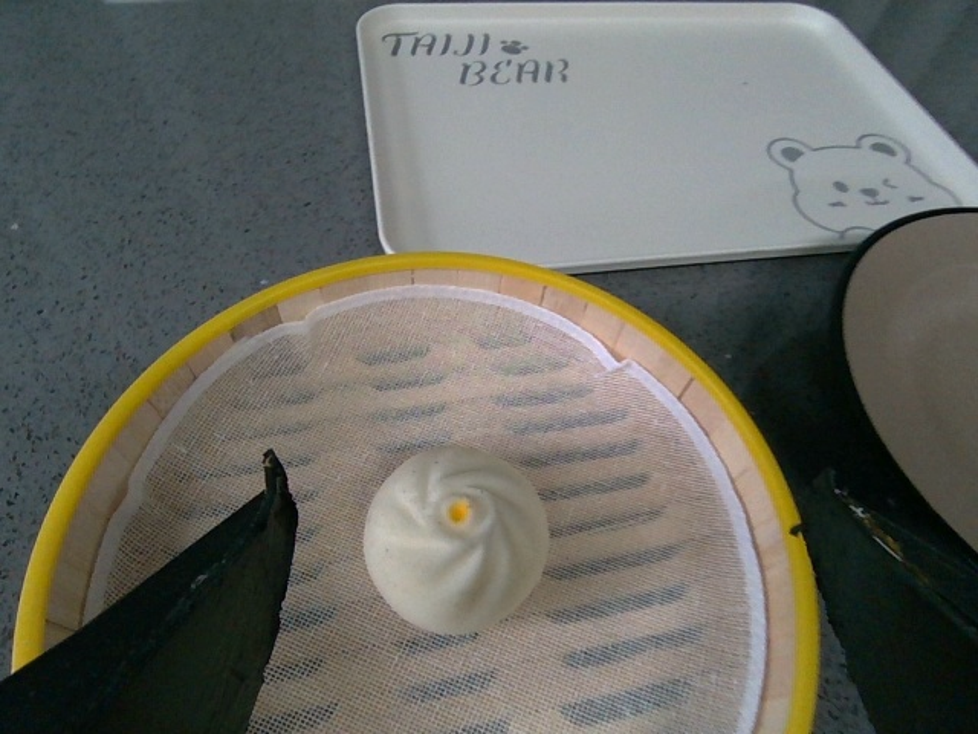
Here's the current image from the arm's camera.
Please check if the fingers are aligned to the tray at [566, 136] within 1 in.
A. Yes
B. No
B. No
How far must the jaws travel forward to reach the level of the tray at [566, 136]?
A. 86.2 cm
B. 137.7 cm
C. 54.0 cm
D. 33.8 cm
D. 33.8 cm
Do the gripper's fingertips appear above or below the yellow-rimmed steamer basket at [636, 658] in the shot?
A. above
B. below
A. above
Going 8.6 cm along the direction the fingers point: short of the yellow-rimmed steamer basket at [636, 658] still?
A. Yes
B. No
B. No
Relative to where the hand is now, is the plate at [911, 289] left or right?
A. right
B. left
A. right
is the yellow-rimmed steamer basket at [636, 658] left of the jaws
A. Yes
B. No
B. No
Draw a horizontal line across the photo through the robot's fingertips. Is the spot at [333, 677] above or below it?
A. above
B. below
B. below
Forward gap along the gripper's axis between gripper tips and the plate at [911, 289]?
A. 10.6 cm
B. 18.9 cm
B. 18.9 cm
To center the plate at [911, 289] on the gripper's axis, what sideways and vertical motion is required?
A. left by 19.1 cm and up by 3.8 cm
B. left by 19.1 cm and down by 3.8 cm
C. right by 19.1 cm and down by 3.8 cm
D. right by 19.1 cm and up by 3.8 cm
C. right by 19.1 cm and down by 3.8 cm
